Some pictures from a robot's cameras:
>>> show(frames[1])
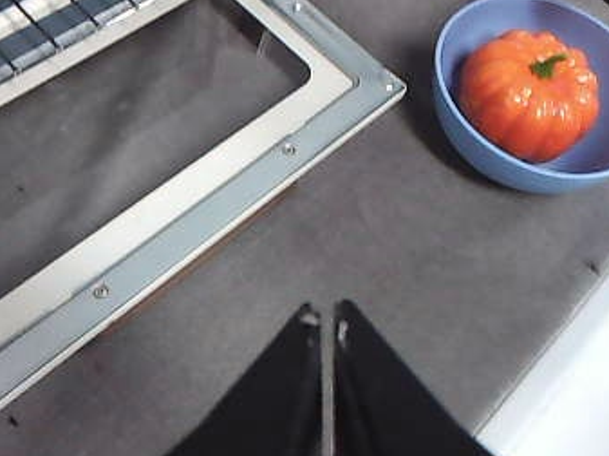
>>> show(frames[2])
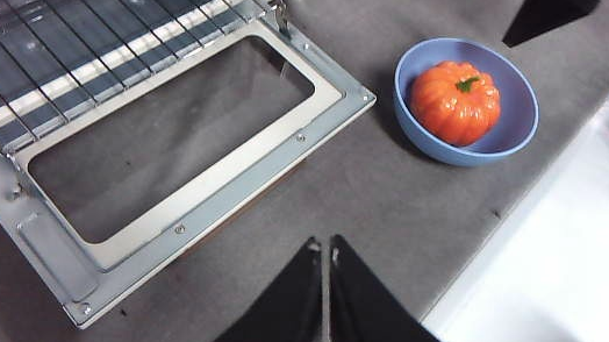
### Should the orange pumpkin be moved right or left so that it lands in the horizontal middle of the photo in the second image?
left

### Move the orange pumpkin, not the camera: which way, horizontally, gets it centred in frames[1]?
left

